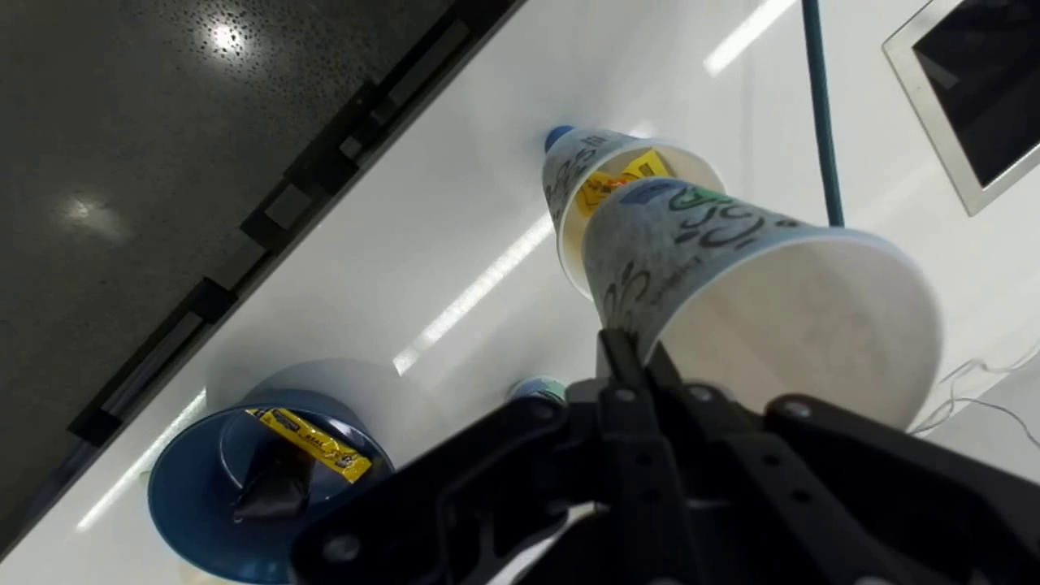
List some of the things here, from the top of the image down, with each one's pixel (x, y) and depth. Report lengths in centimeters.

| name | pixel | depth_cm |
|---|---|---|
| yellow stick packet | [342, 459] | 49.6 |
| black plastic wrapper | [277, 483] | 45.5 |
| dark blue cup | [193, 487] | 45.8 |

